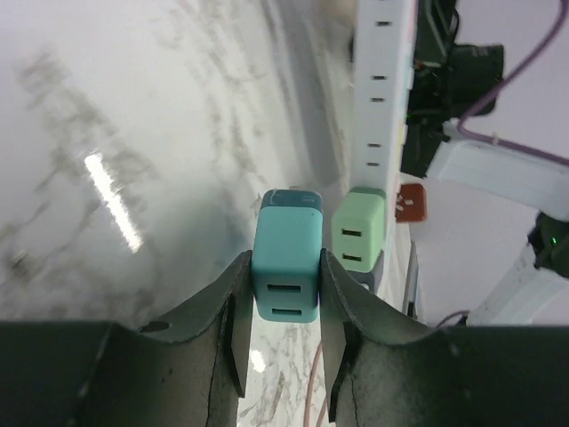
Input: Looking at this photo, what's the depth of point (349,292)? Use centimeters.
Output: 9.7 cm
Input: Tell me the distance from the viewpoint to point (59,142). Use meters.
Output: 0.093 m
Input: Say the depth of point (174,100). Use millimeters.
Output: 135 mm
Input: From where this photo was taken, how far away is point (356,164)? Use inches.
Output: 9.3 in
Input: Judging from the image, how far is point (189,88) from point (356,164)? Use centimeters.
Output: 12.8 cm
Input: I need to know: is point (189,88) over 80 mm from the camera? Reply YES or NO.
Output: YES
